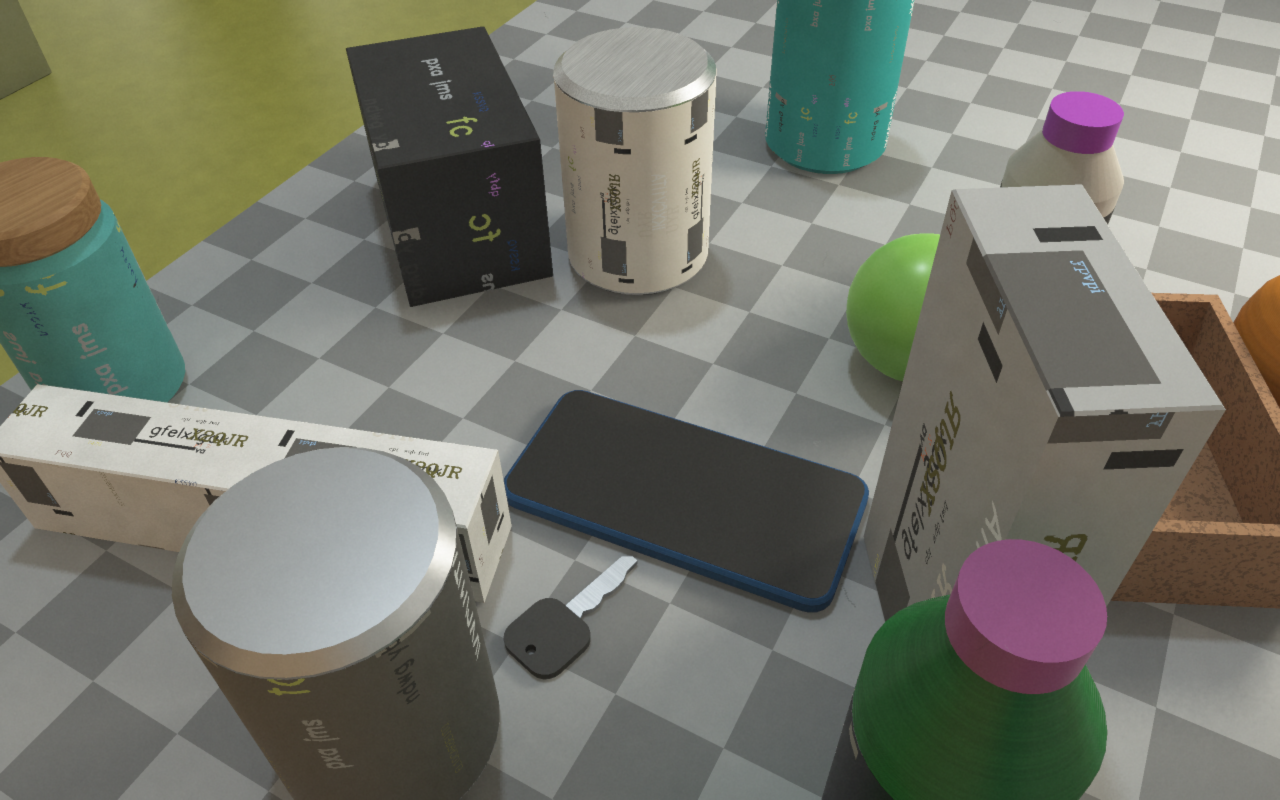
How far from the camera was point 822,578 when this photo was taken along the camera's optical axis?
369mm

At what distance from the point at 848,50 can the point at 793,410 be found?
20.4 cm

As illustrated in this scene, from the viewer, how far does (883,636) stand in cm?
24.3

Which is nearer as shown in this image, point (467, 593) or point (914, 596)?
point (467, 593)

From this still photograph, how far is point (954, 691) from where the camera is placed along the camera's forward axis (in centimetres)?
21.4

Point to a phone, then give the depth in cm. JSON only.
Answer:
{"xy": [692, 498], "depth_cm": 39.6}

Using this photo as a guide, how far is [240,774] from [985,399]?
267 mm

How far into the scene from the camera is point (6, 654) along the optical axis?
36.0 cm

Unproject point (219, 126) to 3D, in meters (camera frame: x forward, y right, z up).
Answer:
(2.082, -0.894, 0.581)

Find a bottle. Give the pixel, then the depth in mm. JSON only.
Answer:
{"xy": [981, 688], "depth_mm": 210}

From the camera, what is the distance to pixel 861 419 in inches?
17.19

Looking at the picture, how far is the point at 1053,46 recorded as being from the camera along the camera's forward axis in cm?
67.9

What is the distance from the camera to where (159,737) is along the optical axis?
13.28 inches

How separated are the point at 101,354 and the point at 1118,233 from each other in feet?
1.647

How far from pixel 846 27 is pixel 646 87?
14.1 centimetres

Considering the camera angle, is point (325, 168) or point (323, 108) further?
point (323, 108)

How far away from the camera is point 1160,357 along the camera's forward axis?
0.739 ft

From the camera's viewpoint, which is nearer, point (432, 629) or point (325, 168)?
point (432, 629)

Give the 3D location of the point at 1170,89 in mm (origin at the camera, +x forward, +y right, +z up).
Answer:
(636, 345, 202)
